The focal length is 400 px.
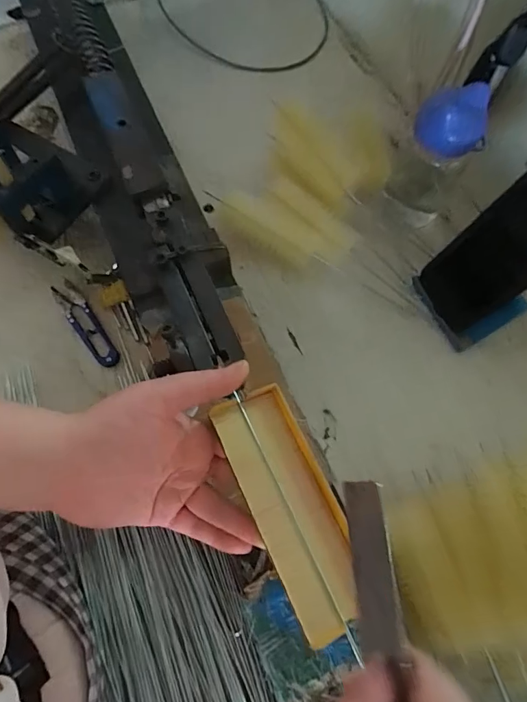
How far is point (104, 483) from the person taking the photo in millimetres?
222

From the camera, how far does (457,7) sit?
0.448m

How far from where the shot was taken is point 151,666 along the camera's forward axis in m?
0.311

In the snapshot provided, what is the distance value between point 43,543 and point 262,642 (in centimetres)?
18.7

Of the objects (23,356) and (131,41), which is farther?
(131,41)

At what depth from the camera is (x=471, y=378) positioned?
0.411 meters

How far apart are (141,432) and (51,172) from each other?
11.39 inches

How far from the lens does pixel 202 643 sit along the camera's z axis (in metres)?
0.319

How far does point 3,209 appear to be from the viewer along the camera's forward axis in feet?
1.172

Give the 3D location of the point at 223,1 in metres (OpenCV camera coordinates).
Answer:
(-0.066, -0.576, 0.692)

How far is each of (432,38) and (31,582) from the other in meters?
0.683

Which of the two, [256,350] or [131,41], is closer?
[256,350]

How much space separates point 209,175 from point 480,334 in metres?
0.377

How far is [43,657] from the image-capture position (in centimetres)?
26.0

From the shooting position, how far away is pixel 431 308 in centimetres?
44.0

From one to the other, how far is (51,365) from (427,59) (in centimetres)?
58.3

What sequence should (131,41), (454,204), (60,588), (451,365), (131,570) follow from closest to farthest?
(60,588) → (131,570) → (451,365) → (454,204) → (131,41)

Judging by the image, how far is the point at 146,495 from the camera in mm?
243

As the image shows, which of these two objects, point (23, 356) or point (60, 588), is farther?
point (23, 356)

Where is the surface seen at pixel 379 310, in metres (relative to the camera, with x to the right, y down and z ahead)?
(0.128, -0.043, 0.444)

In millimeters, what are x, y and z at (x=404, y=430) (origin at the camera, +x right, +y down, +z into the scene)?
(142, 80, 397)

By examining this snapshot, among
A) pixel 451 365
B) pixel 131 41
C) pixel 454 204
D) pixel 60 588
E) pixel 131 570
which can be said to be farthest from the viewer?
pixel 131 41

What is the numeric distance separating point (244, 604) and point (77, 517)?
15.3cm
